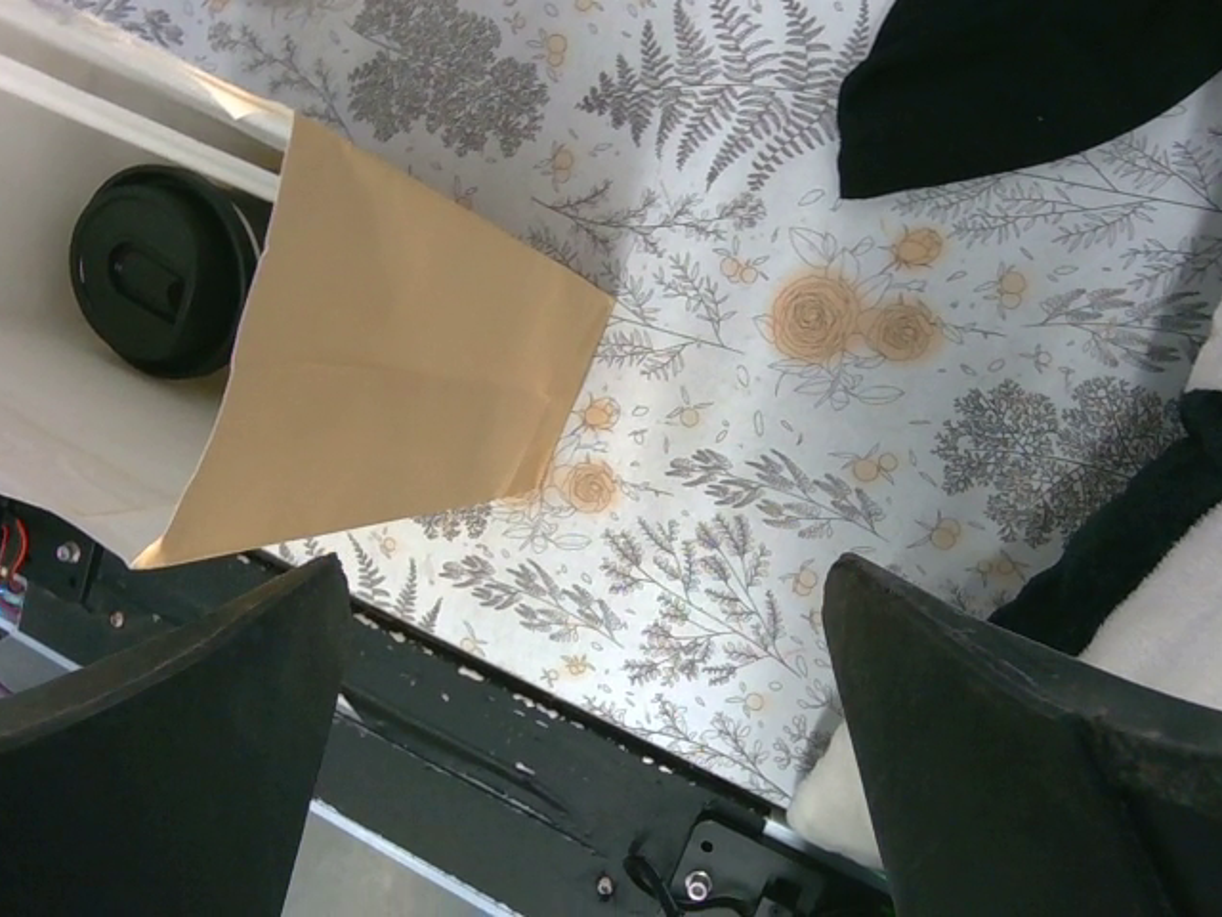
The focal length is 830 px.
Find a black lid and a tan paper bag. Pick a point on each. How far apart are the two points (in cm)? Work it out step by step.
Black lid: at (163, 239), depth: about 33.1 cm
Tan paper bag: at (382, 415), depth: about 25.9 cm
Offset across the image: about 13.1 cm
Depth offset = 33.1 - 25.9 = 7.2 cm
Distance = sqrt(offset across the image^2 + depth offset^2) = sqrt(13.1^2 + 7.2^2) = 14.9 cm
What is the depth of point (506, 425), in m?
0.361
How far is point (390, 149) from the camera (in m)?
0.461
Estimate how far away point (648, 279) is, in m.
0.423
